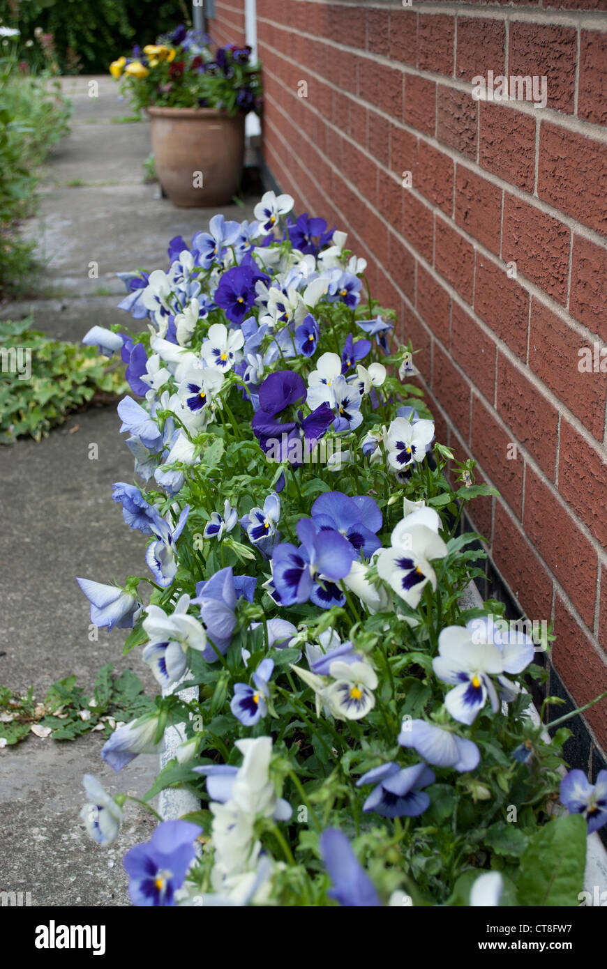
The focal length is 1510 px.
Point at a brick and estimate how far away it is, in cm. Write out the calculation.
Position in the image: (560, 544)
Endpoints: (527, 465), (591, 622)
Size in pixels = √((591 - 527)² + (622 - 465)²) = 170 px
True size ≈ 11.4 cm
Depth = focal length · true size / size in pixels = 1510 · 11.4 / 170 = 101.3 cm
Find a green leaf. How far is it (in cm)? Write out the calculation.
Position in the image: (554, 864)
Endpoints: (537, 906), (574, 814)
Size in pixels = √((574 - 537)² + (906 - 814)²) = 99 px
True size ≈ 5.3 cm
Depth = focal length · true size / size in pixels = 1510 · 5.3 / 99 = 80.8 cm
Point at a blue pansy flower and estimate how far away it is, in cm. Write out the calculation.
Position in the image: (221, 608)
Endpoints: (208, 661), (231, 566)
Size in pixels = √((231 - 208)² + (661 - 566)²) = 98 px
True size ≈ 5.7 cm
Depth = focal length · true size / size in pixels = 1510 · 5.7 / 98 = 87.8 cm
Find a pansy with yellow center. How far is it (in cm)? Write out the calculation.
Position in the image: (469, 671)
Endpoints: (462, 626), (473, 720)
Size in pixels = √((473 - 462)² + (720 - 626)²) = 95 px
True size ≈ 5.1 cm
Depth = focal length · true size / size in pixels = 1510 · 5.1 / 95 = 81.1 cm
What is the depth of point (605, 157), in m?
0.896
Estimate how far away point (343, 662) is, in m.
0.813
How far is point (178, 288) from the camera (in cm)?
142.9
